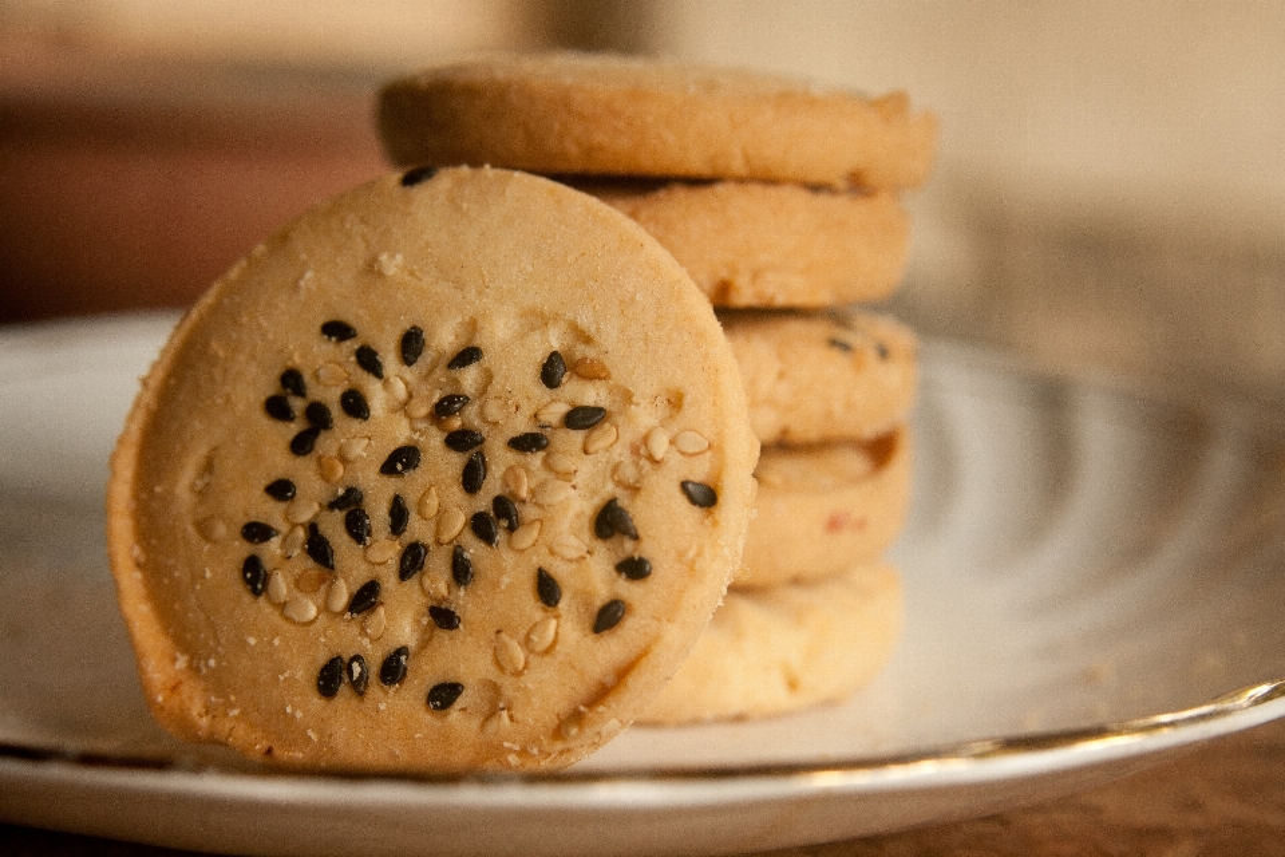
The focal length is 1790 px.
**Confirm or deny: the cookie @ (430, 485) is wider than 3 centimeters. (yes/no)**
Yes.

**Which object lies further away from the lens, the cookie @ (430, 485) or the stack of cookie @ (775, 301)?**
The stack of cookie.

**how far is the stack of cookie @ (775, 301) from the cookie @ (430, 485) in real life**
Approx. 4.2 centimeters.

**length the stack of cookie @ (775, 301) please**
Approx. 6.5 centimeters.

